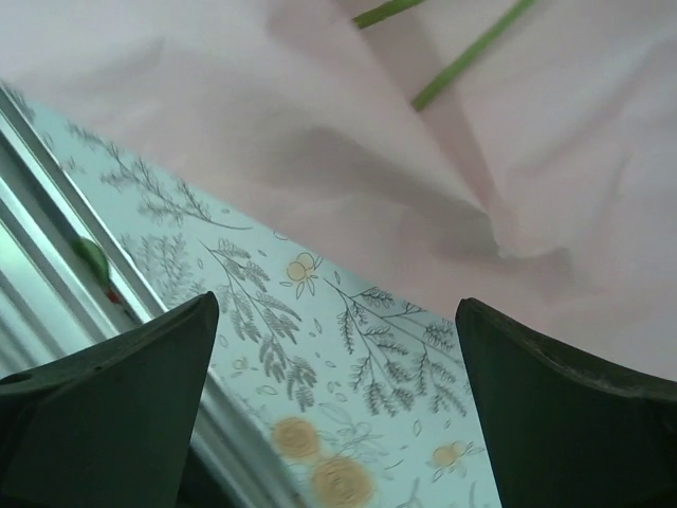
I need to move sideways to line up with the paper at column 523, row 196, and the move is 9.4 cm right.
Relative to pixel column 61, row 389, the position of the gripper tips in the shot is higher.
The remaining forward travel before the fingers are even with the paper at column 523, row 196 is 7.6 cm.
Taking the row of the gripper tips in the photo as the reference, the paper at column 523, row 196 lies above it.
